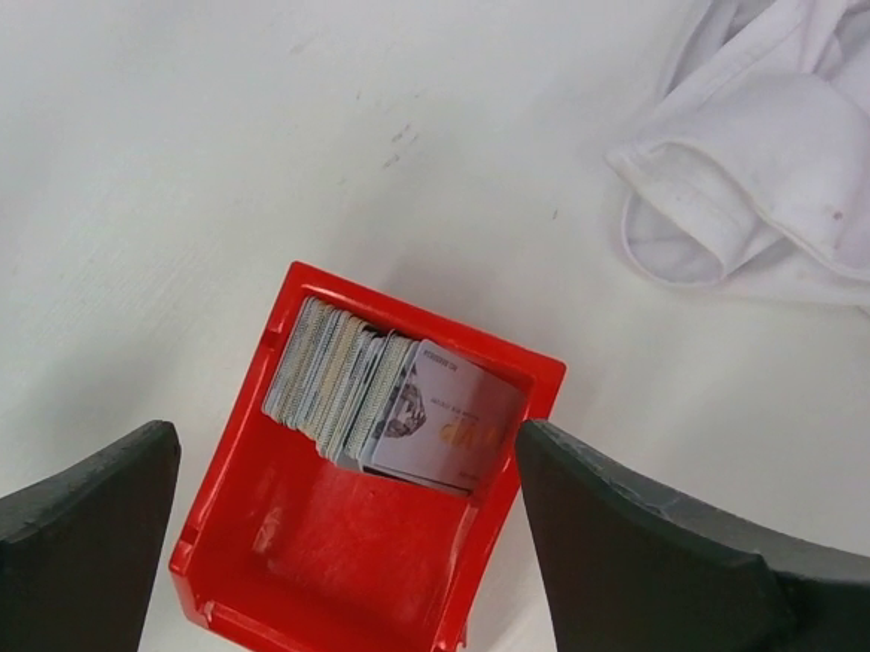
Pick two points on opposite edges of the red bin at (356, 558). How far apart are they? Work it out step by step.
Physical size ≈ 11.9 cm
Opposite edges: (220, 444), (494, 548)
Size in pixels = √((494 - 220)² + (548 - 444)²) = 293 px
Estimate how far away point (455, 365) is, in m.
0.274
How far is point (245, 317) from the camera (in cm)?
35.6
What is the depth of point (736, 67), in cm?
26.9
